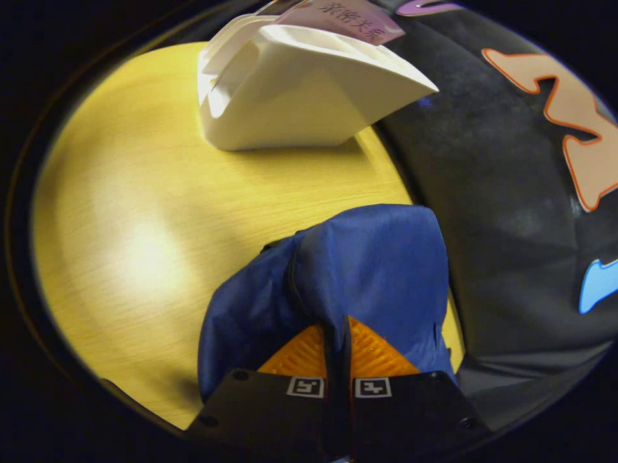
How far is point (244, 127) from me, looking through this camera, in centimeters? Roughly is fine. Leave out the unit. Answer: 17
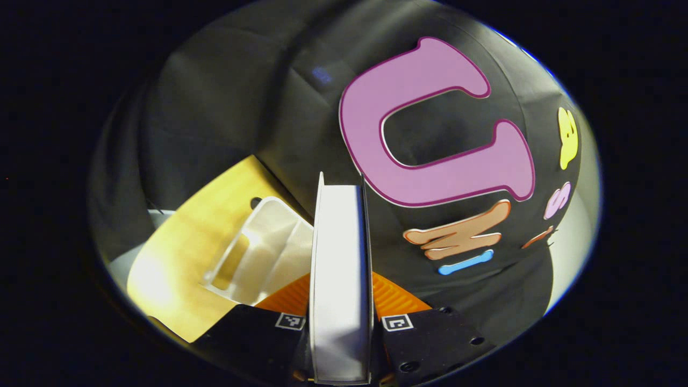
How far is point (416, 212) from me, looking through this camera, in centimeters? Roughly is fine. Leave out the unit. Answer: 35
